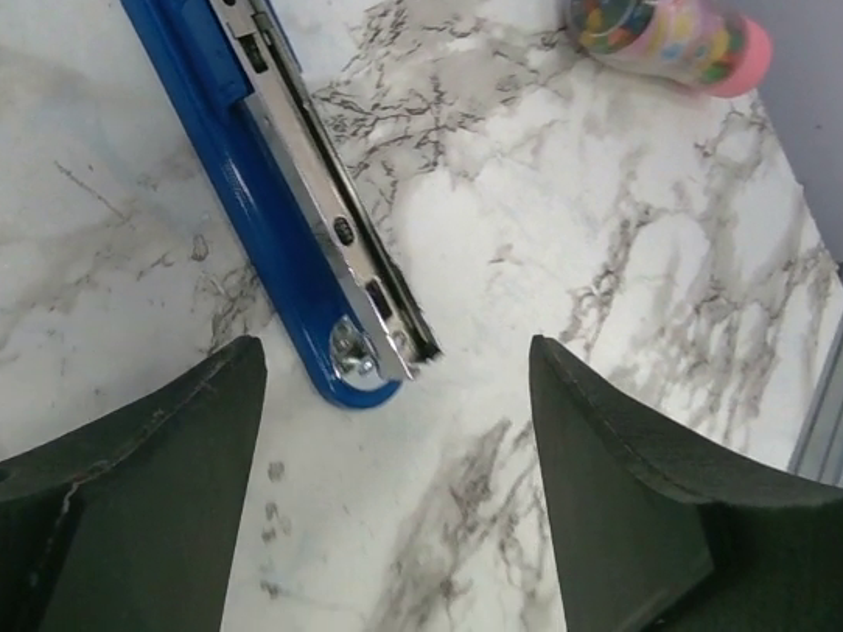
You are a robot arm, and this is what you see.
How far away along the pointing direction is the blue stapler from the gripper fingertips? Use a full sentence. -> The forward distance from the fingertips along the gripper's pointing direction to the blue stapler is 0.087 metres.
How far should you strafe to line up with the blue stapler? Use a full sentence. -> The left/right gap between the gripper fingers and the blue stapler measures 0.053 metres to the left.
